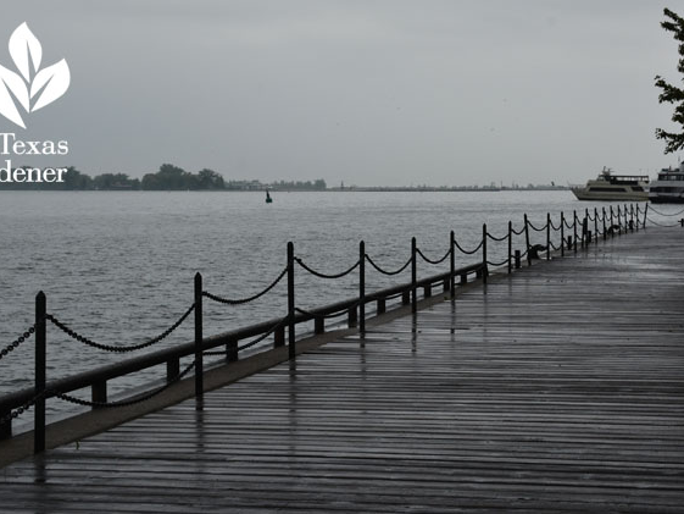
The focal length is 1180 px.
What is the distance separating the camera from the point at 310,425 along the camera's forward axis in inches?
372

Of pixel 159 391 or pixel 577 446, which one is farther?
pixel 159 391

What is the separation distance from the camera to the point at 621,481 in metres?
7.48

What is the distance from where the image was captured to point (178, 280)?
48584 mm

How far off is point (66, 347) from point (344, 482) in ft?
60.9

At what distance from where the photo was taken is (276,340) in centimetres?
1539

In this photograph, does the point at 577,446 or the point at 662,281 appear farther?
the point at 662,281

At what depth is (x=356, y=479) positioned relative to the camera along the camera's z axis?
7574 millimetres

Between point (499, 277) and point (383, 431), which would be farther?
point (499, 277)

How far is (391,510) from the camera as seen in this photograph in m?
6.79

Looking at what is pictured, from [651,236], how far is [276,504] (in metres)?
46.8

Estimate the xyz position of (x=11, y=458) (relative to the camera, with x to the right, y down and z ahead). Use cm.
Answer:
(-236, 144, 842)

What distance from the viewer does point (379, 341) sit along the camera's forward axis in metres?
15.4

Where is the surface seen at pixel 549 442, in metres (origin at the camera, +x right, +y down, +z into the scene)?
(1.54, 1.38, 8.72)

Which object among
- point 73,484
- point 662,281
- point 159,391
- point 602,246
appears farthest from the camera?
point 602,246

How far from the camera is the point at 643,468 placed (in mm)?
7851

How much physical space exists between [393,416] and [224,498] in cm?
294

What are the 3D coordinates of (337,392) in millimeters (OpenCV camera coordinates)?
(-46, 1281, 11134)

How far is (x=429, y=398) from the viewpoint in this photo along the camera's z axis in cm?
1076

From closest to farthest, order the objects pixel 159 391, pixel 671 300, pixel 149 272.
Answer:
pixel 159 391 → pixel 671 300 → pixel 149 272

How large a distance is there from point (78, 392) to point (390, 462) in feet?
38.7

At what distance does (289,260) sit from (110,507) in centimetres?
727

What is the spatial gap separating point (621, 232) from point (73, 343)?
35.1m
